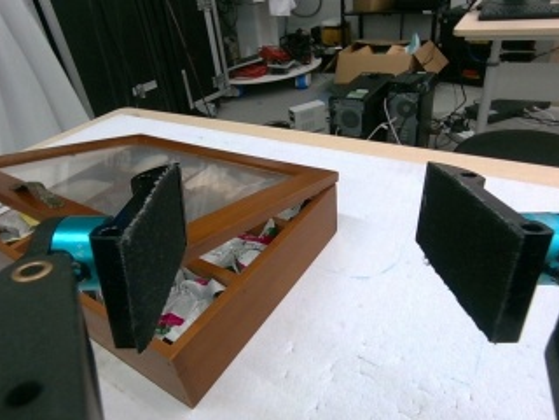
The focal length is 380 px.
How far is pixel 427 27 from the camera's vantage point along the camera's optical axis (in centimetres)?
282.0

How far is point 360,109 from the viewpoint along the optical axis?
1598 mm

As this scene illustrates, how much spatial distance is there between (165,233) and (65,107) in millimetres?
1995

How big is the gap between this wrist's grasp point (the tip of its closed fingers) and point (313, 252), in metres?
0.207

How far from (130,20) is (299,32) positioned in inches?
65.10

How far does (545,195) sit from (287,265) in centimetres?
26.8

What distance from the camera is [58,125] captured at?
5.805ft

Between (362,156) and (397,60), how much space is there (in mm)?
2126

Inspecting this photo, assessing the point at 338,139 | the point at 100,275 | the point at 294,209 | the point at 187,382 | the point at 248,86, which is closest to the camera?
the point at 100,275

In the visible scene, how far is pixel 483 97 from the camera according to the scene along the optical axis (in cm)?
160.3

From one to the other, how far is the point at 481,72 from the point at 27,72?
2632mm

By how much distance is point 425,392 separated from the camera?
0.220 metres

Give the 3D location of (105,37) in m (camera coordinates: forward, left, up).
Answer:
(1.782, 0.829, 0.820)

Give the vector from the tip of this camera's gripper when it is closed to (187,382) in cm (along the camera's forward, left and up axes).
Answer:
(10.1, 5.9, -9.1)

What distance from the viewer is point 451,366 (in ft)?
0.761

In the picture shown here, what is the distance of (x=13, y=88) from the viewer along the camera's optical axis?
1.558 metres

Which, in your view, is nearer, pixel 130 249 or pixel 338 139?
pixel 130 249

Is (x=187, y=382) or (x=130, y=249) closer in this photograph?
(x=130, y=249)

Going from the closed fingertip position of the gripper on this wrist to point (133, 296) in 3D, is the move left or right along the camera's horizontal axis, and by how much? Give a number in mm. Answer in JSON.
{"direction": "left", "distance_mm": 36}

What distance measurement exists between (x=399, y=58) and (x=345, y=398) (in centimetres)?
242.9

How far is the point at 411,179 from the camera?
0.414 metres

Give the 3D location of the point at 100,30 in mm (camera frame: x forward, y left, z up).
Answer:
(1756, 842, 842)

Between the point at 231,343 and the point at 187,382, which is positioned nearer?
the point at 187,382

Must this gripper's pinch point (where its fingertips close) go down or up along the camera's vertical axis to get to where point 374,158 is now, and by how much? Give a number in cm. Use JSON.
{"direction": "up", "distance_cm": 6.9}

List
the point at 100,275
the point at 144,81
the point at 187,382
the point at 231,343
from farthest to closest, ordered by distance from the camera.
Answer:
1. the point at 144,81
2. the point at 231,343
3. the point at 187,382
4. the point at 100,275

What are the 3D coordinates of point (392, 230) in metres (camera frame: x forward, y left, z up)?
(0.346, -0.102, -0.018)

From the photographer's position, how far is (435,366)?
233 mm
